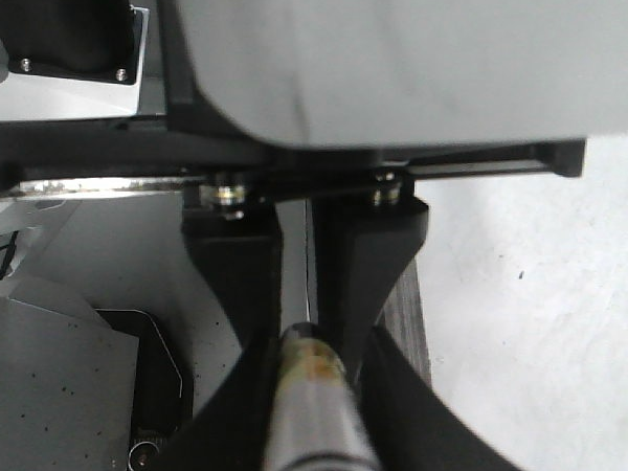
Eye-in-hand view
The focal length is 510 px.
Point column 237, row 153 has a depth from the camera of 102 millimetres.
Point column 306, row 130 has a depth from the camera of 63 millimetres.
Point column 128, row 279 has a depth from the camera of 1062 millimetres.
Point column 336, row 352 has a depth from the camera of 100 millimetres.
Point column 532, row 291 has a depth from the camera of 232 millimetres.
